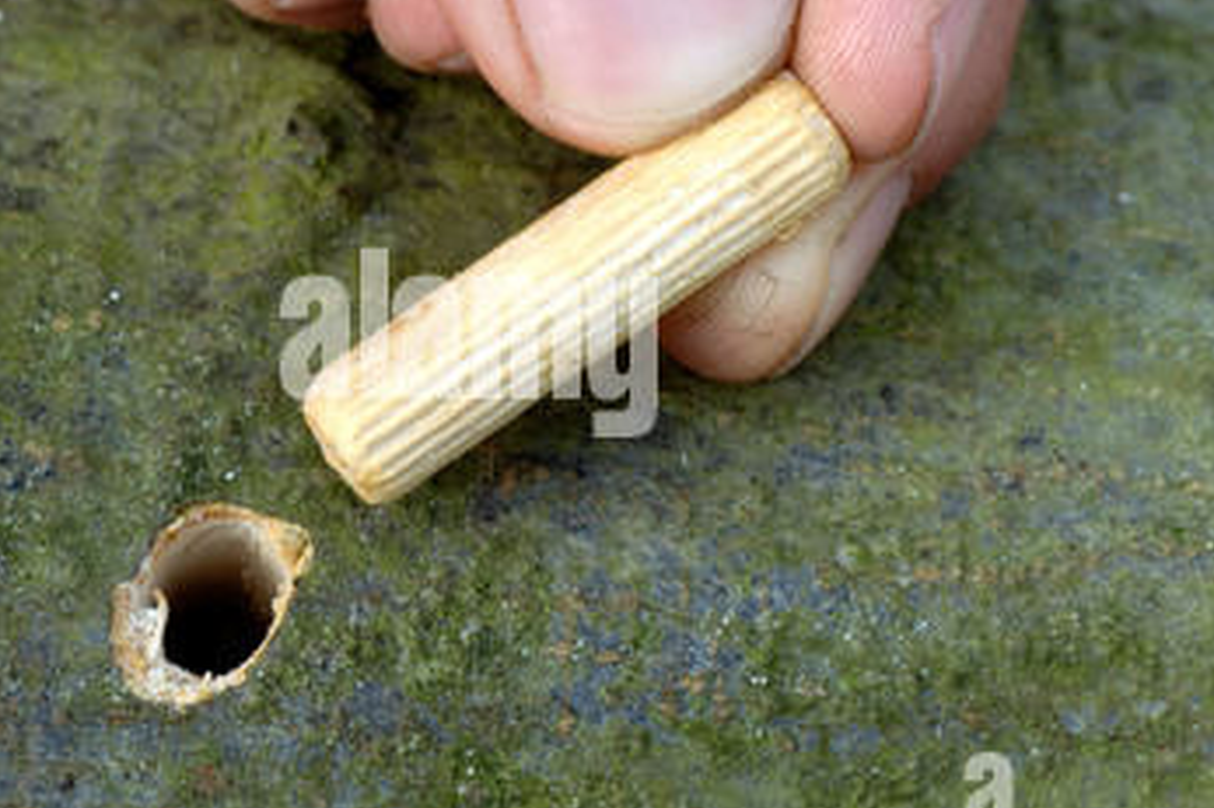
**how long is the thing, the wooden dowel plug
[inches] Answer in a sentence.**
The true length of the wooden dowel plug, not its pixel size, is 1.3 inches.

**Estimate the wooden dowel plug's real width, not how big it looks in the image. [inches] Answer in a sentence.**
The wooden dowel plug measures 0.3 inches across.

